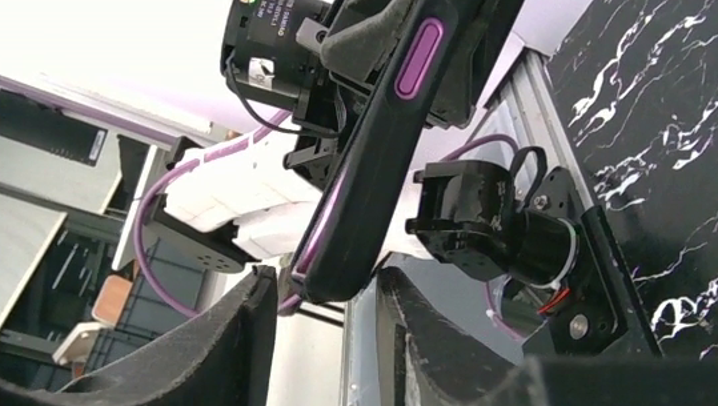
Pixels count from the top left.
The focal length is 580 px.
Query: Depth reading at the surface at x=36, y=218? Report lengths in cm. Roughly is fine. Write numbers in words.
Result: two hundred ninety-five centimetres
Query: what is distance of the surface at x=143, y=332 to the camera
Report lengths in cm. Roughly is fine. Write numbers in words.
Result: two hundred thirty-four centimetres
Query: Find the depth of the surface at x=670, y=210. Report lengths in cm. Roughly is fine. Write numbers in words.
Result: forty-two centimetres
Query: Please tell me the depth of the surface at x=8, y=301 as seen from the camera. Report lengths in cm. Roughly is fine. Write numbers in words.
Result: two hundred sixty-four centimetres
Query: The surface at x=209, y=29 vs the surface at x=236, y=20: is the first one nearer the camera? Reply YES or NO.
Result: NO
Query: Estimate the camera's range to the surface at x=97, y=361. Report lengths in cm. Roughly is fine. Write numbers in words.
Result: two hundred nineteen centimetres
